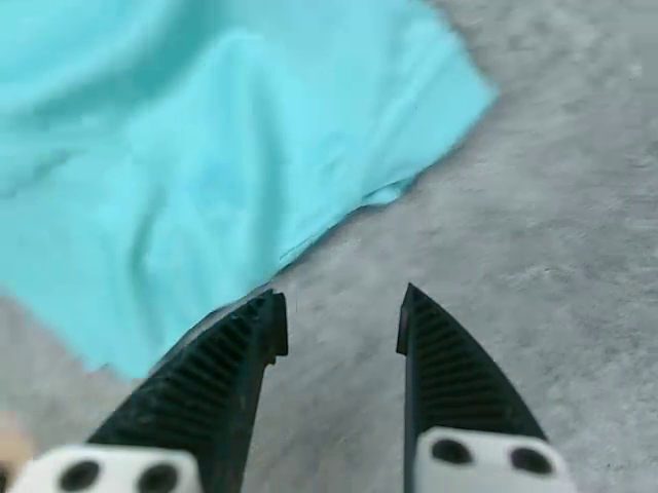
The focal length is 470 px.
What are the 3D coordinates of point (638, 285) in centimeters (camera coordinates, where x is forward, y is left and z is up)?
(21.3, -14.4, -2.0)

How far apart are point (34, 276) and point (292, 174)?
0.121 metres

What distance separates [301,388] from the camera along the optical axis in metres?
0.232

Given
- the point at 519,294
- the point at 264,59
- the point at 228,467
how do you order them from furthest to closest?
the point at 519,294 → the point at 264,59 → the point at 228,467

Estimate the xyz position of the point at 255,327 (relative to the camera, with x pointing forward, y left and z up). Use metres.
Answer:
(0.115, 0.017, -0.021)

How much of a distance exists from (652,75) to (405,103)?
9.3 cm

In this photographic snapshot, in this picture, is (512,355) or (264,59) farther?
(512,355)

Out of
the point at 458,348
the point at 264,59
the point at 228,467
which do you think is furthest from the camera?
the point at 264,59

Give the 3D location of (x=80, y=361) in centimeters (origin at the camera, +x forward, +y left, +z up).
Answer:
(22.1, 11.4, -5.6)

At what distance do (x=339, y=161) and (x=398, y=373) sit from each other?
0.363 feet

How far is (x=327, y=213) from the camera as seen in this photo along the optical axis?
19.4 centimetres

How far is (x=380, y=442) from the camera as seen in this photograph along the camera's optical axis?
0.249 meters

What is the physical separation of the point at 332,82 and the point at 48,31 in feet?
0.332

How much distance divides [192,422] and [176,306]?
0.132 m

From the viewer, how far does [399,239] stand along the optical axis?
200mm

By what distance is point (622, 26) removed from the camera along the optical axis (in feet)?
0.551

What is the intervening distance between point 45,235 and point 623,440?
306 millimetres

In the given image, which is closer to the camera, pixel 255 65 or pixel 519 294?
pixel 255 65

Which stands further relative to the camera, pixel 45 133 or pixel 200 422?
pixel 45 133

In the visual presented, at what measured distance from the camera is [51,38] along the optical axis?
0.165 metres

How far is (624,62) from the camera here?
0.568 feet

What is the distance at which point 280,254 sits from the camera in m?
0.201

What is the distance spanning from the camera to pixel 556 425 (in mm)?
248
